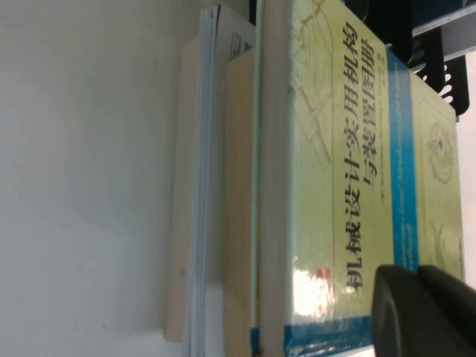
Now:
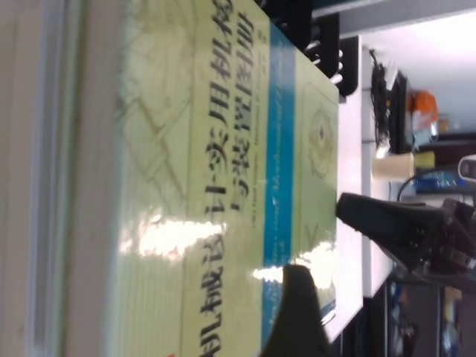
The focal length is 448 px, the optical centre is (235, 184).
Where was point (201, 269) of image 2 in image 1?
[345, 217]
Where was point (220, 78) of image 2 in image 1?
[351, 83]
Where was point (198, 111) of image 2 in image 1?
[337, 103]
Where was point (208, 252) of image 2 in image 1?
[349, 207]
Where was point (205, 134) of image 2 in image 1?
[342, 121]
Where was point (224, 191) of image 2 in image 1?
[358, 166]
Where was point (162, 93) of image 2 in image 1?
[314, 86]
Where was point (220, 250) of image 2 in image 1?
[357, 209]
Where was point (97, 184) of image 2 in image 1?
[277, 141]
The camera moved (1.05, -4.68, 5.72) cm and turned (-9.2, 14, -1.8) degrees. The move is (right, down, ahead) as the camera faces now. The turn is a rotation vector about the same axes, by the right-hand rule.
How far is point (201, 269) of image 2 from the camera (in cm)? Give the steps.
In image 1: (345, 217)
Lens distortion: small
With the camera's turn undone = (345, 217) rotated by (9.2, -14, 1.8) degrees = (233, 146)
Disparity in y = 146 - 269 = -123 px
Pixels from centre = 146 - 184 = -38 px
Depth = (focal length · move down - pixels from centre · move ahead) / disparity = (448 · (-4.68) - (-38) · 5.72) / (-123) = (-2096.64 - (-217.36)) / (-123) = -1879.28 / (-123) = 15.3 cm
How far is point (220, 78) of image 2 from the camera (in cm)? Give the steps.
In image 1: (351, 83)
Lens distortion: small
With the camera's turn undone = (351, 83) rotated by (9.2, -14, 1.8) degrees = (246, 11)
Disparity in y = 11 - 78 = -67 px
Pixels from centre = 11 - 184 = -173 px
Depth = (focal length · move down - pixels from centre · move ahead) / disparity = (448 · (-4.68) - (-173) · 5.72) / (-67) = (-2096.64 - (-989.56)) / (-67) = -1107.08 / (-67) = 16.5 cm
